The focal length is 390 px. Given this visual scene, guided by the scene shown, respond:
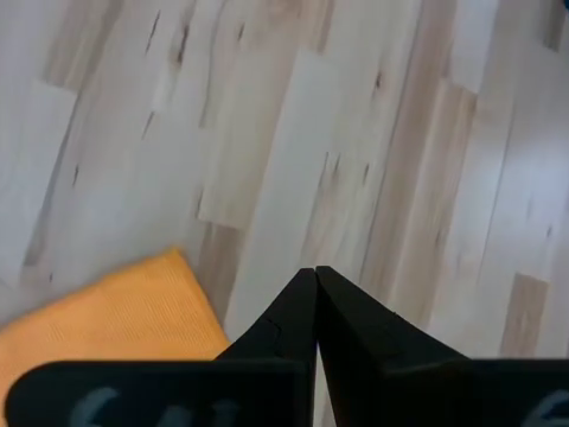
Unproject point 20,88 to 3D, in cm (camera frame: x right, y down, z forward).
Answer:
(-16.2, -7.7, 23.1)

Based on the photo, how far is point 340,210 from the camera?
305 millimetres

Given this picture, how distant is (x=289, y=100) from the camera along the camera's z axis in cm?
29.2

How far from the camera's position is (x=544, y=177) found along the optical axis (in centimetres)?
38.4

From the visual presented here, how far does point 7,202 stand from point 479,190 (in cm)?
37.0

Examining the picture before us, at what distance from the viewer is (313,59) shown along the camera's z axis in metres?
0.30

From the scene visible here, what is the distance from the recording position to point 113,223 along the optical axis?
9.75 inches

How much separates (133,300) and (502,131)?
0.35 m

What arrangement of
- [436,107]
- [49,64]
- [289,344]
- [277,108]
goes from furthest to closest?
[436,107], [277,108], [49,64], [289,344]

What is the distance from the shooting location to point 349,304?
0.08 meters

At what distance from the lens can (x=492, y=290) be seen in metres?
0.36

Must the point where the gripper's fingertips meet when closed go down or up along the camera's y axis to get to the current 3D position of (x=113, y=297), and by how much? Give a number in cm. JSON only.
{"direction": "down", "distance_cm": 3.3}

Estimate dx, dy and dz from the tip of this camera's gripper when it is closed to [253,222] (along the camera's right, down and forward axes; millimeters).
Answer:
(-31, -14, 171)

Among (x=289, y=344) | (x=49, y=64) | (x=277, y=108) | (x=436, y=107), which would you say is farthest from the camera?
(x=436, y=107)

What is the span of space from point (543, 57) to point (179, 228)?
39.1cm

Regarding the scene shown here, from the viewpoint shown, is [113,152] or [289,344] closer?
[289,344]

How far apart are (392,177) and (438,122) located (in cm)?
6.9

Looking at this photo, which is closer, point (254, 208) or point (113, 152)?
point (113, 152)

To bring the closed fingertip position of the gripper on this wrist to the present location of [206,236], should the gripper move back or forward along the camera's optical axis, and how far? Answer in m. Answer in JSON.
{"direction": "forward", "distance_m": 0.159}

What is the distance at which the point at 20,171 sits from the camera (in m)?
0.23

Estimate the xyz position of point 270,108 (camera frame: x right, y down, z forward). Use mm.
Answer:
(-10, -78, 287)

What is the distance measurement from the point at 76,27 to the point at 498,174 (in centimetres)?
36.5

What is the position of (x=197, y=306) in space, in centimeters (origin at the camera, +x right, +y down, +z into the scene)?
(-6.0, 6.4, 26.2)

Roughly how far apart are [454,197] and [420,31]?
14.8 centimetres

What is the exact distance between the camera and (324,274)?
0.10 m

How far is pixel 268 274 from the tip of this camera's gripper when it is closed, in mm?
177

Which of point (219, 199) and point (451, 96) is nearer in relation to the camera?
point (219, 199)
